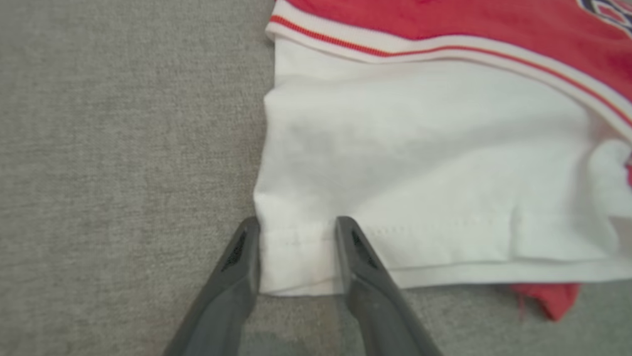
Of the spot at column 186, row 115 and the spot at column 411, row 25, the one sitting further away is the spot at column 411, row 25.
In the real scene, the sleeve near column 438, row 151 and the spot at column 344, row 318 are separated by 65 millimeters, point to point.
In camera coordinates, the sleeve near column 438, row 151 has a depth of 108 millimeters.
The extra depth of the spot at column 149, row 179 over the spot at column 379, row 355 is 36 millimeters.
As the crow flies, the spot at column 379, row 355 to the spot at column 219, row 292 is 39 millimeters.
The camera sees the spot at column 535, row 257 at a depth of 102 millimeters.
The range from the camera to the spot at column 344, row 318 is 95 millimeters.
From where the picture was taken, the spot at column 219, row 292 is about 72 millimeters away.
